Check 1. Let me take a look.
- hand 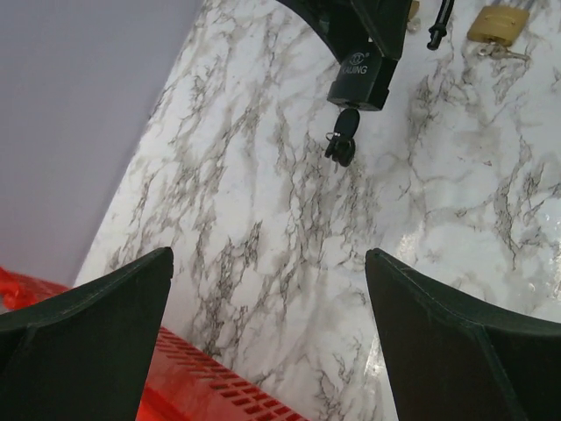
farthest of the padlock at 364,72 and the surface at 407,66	surface at 407,66
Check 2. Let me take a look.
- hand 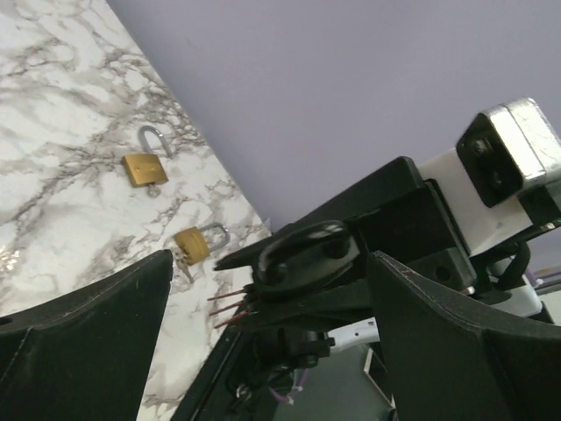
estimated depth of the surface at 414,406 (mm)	96
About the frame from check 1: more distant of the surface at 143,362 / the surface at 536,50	surface at 536,50
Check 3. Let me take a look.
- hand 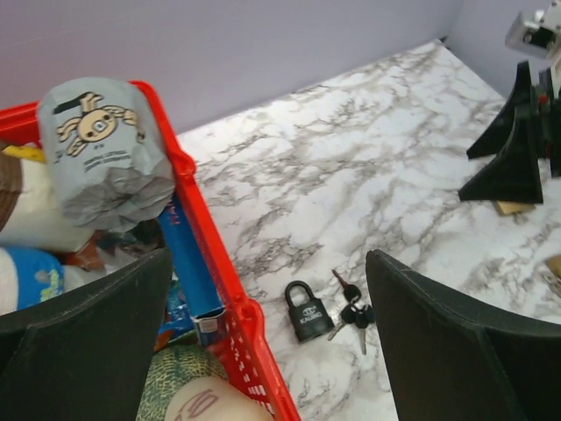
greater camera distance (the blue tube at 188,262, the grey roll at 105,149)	blue tube
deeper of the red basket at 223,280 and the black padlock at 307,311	black padlock
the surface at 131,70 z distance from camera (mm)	515
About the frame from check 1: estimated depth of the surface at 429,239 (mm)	406
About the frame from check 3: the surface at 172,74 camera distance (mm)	557
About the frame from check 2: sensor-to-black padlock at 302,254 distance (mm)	169
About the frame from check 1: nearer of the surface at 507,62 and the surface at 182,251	surface at 507,62
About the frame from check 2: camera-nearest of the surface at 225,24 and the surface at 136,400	surface at 136,400
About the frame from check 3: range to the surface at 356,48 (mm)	735
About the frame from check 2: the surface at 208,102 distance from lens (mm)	742
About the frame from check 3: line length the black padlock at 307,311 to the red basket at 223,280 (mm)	230
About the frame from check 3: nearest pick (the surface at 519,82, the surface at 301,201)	surface at 519,82
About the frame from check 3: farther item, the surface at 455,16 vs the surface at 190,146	surface at 455,16
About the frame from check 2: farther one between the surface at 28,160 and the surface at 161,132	surface at 161,132
